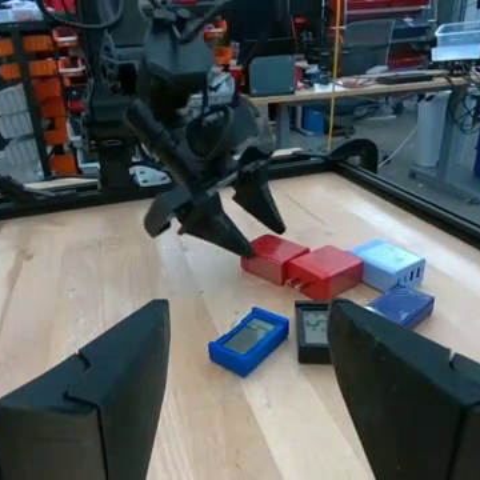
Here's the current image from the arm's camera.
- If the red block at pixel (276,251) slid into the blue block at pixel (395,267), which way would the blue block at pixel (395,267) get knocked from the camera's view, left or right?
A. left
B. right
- B. right
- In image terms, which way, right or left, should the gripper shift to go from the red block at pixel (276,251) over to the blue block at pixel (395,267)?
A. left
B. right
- B. right
